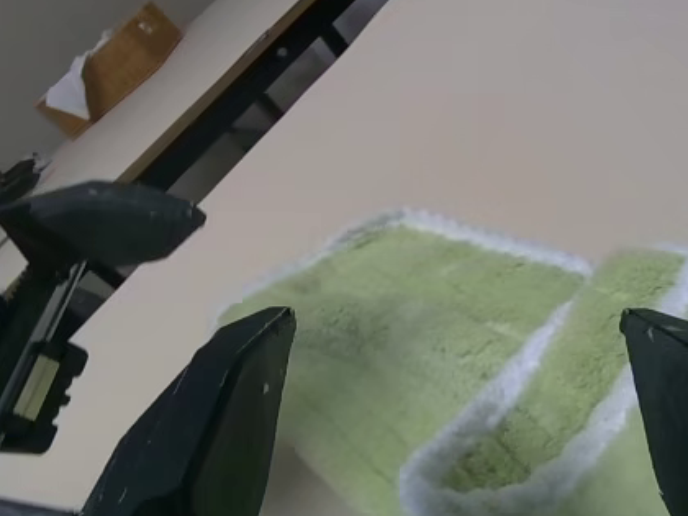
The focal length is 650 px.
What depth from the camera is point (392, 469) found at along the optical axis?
0.215 m

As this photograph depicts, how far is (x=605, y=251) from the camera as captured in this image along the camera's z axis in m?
0.231

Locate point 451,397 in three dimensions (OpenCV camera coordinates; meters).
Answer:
(0.037, 0.047, 0.217)

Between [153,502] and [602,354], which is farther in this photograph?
[602,354]

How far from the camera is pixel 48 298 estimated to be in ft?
0.665

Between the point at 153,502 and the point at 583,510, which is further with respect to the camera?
the point at 583,510

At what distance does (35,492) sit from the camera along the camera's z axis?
40.2cm

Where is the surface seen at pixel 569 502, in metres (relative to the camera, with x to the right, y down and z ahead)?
(0.058, 0.063, 0.161)

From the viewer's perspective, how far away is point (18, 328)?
199 mm

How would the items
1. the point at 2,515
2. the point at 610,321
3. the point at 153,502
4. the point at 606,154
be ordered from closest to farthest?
the point at 153,502, the point at 2,515, the point at 610,321, the point at 606,154

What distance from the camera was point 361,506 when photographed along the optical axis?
220 mm

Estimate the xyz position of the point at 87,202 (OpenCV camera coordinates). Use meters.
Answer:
(-0.068, -0.015, 0.178)

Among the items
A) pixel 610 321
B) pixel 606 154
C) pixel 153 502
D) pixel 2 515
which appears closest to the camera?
pixel 153 502

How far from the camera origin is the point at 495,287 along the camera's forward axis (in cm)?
25.0

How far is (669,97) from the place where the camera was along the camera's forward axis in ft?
0.900

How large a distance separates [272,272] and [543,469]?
0.252 meters

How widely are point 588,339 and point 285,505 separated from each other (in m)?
0.134

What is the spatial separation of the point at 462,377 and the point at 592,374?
4.8cm

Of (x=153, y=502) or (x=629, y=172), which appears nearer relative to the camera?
(x=153, y=502)

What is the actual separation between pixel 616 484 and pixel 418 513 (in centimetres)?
6.3

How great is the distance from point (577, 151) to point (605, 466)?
0.169m

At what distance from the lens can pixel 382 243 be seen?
0.329 metres

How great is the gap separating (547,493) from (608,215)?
0.122m
